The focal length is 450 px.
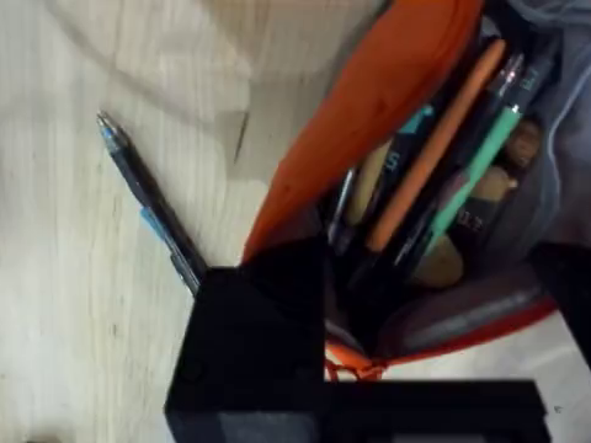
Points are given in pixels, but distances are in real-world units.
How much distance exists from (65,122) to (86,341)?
6.46 inches

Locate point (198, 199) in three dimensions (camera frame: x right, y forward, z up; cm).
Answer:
(-5.5, 26.0, 1.2)

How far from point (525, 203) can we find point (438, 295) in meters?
0.064

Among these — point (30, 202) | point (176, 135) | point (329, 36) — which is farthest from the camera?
point (30, 202)

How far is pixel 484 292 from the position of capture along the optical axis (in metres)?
0.205

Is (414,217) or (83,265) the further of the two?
(83,265)

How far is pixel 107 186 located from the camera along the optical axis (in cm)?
25.6

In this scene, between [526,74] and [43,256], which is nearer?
[526,74]

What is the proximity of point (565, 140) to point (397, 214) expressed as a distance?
81mm

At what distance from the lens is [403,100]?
0.163 meters

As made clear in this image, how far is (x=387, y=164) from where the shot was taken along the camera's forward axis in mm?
219

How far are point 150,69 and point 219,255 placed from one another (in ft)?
0.374

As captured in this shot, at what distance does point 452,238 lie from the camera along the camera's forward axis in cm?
23.7

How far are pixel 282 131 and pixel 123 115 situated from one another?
8.0cm

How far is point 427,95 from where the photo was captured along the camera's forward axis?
163mm

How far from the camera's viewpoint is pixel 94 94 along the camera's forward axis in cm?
22.8

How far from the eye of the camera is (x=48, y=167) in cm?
25.1

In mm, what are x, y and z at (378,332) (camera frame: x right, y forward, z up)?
(42, 223, -56)

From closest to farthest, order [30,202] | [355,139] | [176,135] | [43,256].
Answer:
[355,139]
[176,135]
[30,202]
[43,256]

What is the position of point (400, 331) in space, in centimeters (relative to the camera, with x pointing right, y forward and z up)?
(5.2, 21.7, -5.4)

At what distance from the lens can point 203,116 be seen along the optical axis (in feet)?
0.765

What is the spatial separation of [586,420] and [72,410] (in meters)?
0.438
